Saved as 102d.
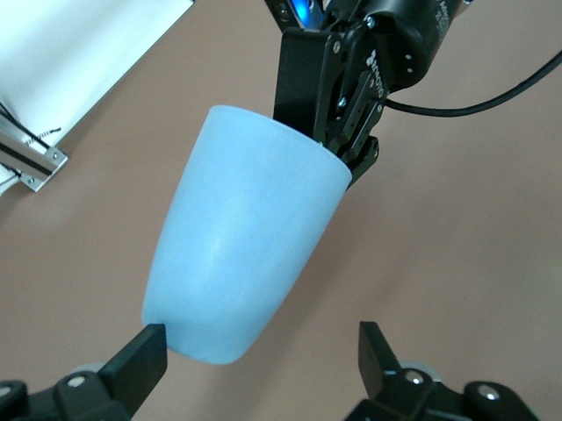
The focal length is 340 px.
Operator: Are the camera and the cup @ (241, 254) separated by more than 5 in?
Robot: yes
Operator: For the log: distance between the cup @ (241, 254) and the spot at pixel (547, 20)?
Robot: 31.3 in
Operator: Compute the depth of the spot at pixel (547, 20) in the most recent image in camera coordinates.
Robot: I'd say 25.0 in.
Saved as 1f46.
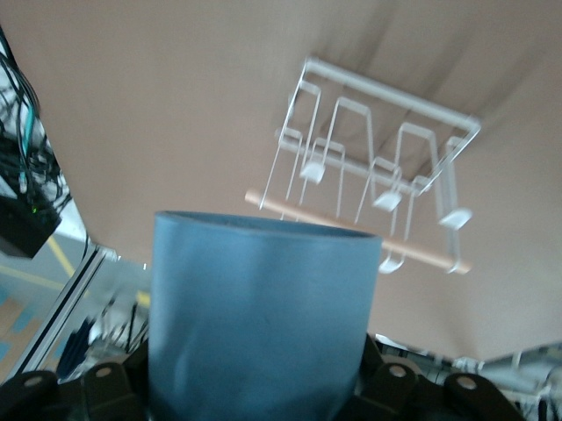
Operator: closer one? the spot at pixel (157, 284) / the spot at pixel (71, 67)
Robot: The spot at pixel (157, 284) is closer.
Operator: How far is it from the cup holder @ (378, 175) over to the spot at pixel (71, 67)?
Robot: It comes to 18.6 in.
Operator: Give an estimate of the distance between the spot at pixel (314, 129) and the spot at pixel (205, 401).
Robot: It comes to 16.6 in.
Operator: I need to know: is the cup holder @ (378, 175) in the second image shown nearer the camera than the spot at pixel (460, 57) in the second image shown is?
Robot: no
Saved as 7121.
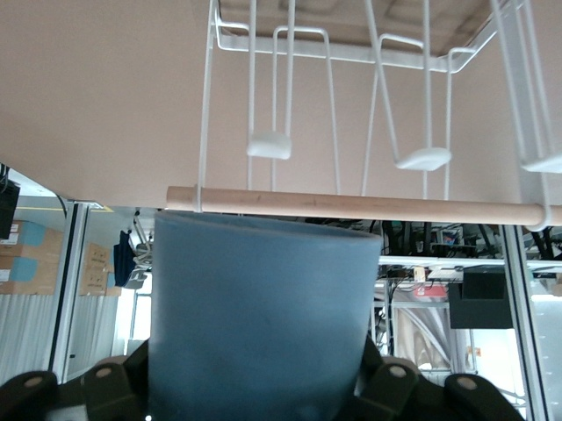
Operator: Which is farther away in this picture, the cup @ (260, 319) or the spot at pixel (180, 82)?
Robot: The spot at pixel (180, 82), it's more distant.
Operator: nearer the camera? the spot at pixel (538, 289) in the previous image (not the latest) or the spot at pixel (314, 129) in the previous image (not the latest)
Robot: The spot at pixel (314, 129) in the previous image (not the latest) is in front.
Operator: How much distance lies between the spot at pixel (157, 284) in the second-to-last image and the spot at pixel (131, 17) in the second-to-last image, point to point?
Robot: Roughly 16.6 in in a straight line.
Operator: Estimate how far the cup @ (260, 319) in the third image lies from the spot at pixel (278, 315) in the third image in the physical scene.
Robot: About 0.2 in, straight-line.
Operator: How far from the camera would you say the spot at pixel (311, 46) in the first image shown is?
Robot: 7.6 in.
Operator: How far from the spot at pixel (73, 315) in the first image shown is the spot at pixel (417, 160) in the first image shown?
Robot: That's roughly 24.4 in.
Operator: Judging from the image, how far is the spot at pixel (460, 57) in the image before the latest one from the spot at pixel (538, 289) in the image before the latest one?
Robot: Around 21.0 in.
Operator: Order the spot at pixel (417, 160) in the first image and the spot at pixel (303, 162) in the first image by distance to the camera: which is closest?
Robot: The closer one is the spot at pixel (303, 162) in the first image.
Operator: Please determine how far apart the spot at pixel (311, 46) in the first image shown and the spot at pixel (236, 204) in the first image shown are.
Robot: The distance is about 4.0 in.
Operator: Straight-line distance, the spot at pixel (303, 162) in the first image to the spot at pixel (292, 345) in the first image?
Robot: roughly 17.7 in
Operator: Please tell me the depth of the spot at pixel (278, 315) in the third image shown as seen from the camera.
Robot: The camera is 3.3 in from the spot at pixel (278, 315) in the third image shown.
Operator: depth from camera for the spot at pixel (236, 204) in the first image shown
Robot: It's 6.4 in away.
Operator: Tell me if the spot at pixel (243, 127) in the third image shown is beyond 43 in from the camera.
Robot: no
